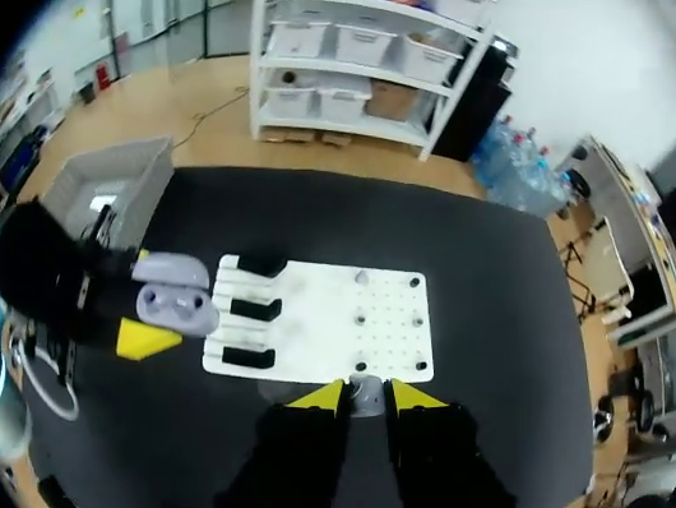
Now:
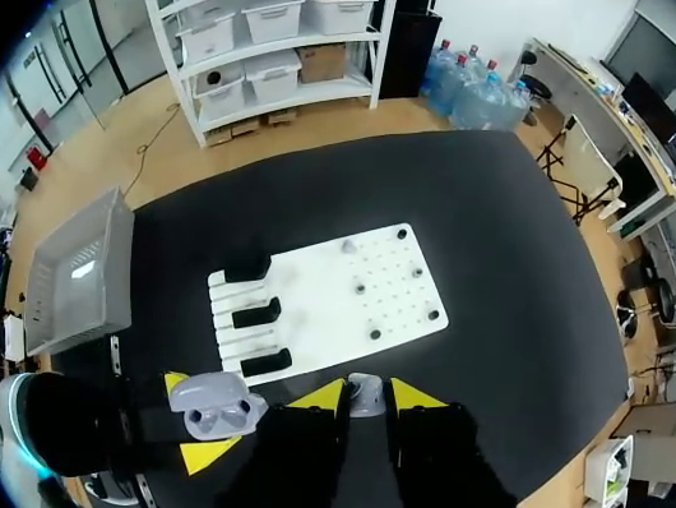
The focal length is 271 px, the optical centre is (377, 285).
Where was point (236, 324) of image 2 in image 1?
[232, 310]
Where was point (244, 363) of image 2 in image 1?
[227, 349]
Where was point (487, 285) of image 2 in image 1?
[479, 354]
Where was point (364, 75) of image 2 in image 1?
[423, 126]
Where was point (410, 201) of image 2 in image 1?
[430, 255]
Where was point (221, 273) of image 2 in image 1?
[235, 258]
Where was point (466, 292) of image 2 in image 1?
[457, 355]
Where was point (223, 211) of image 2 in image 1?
[258, 202]
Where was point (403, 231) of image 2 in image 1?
[416, 280]
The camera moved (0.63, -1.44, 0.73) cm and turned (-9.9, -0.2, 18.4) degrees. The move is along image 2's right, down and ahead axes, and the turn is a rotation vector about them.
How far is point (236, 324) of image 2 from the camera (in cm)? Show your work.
Same point in image 1: (232, 310)
Lens distortion: too large to triangulate
Estimated depth: about 28.5 cm
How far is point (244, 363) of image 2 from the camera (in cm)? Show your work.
Same point in image 1: (227, 349)
Lens distortion: too large to triangulate
Estimated depth: about 27.3 cm
